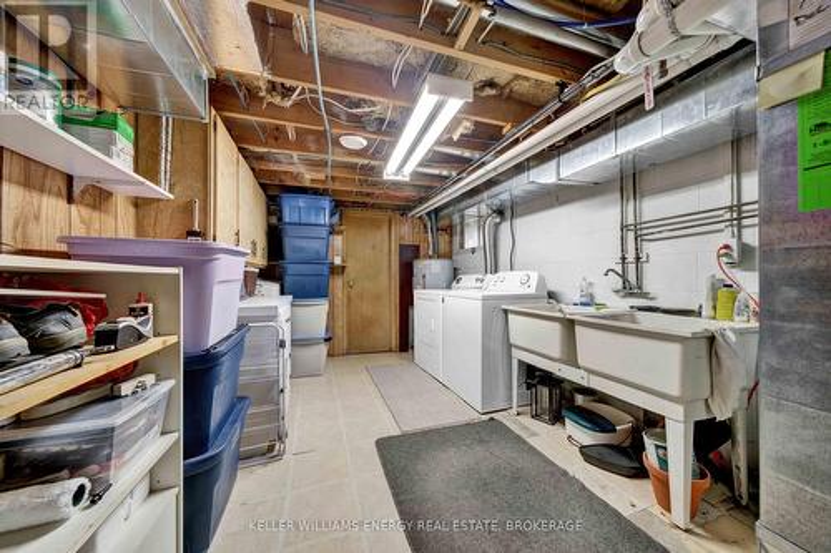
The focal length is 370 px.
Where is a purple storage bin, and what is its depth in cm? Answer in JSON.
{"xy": [196, 278], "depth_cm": 117.6}
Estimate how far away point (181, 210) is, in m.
1.522
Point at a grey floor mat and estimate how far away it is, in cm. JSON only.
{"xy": [419, 397], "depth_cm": 244.1}
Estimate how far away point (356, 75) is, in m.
1.594
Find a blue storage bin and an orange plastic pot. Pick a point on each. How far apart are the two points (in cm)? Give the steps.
Blue storage bin: pixel (211, 391), depth ≈ 123.9 cm
Orange plastic pot: pixel (665, 487), depth ≈ 135.7 cm
Difference in the image plane ≈ 163.0 cm
Depth difference = 135.7 − 123.9 = 11.8 cm
Straight-line distance = √(difference in the image plane² + depth difference²) = √(163.0² + 11.8²) = 163.4 cm
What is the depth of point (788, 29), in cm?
84.7
